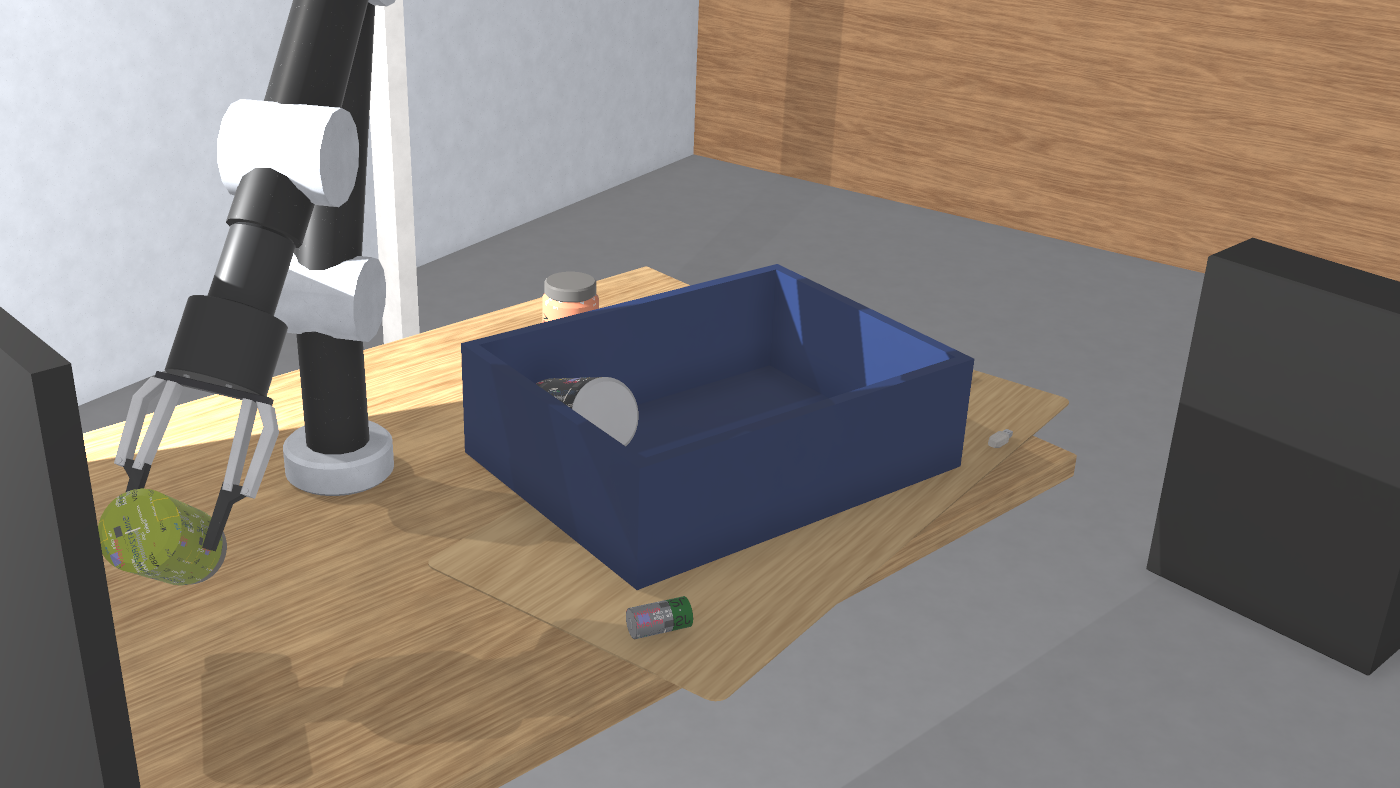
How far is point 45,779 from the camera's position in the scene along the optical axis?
948mm

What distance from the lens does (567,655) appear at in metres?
1.207

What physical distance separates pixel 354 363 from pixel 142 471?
0.936 ft

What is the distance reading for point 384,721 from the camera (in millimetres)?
1124

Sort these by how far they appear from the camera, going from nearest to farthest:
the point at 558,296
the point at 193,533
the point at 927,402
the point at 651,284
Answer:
the point at 193,533
the point at 927,402
the point at 558,296
the point at 651,284

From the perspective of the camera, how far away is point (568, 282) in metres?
1.607

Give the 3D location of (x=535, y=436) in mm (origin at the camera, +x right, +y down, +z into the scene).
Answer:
(-151, 39, 1372)

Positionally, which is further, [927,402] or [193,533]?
[927,402]

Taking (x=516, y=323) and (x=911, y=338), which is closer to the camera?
(x=911, y=338)

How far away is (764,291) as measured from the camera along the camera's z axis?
165.8 centimetres

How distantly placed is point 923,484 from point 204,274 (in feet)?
8.983

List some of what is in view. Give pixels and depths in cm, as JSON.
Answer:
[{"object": "jar", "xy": [159, 538], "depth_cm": 107.7}, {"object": "battery", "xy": [659, 617], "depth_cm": 122.0}]

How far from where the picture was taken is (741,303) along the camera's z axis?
164.3cm

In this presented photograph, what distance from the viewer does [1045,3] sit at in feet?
15.077

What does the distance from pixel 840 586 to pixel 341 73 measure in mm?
608

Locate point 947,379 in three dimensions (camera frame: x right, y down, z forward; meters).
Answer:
(0.239, -0.014, 1.447)

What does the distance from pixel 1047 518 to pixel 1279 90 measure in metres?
1.809

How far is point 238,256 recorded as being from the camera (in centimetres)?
115.9
